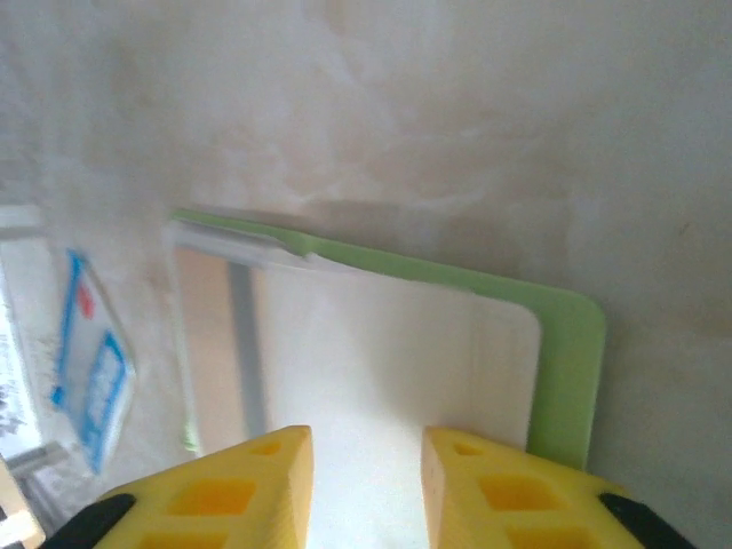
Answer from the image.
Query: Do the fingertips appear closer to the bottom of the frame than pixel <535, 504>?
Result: no
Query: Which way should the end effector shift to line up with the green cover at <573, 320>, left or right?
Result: right
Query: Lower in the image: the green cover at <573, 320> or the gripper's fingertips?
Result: the gripper's fingertips
